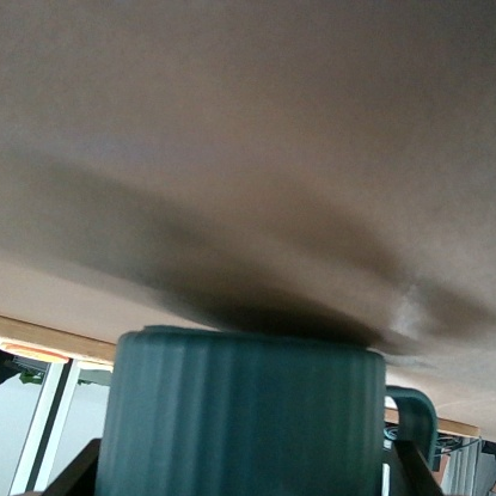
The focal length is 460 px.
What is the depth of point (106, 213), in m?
0.089
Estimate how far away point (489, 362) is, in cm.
15.4
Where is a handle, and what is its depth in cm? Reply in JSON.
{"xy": [414, 412], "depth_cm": 17.1}
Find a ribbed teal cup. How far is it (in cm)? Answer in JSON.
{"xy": [236, 454], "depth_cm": 10.2}
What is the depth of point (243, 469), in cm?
10.1
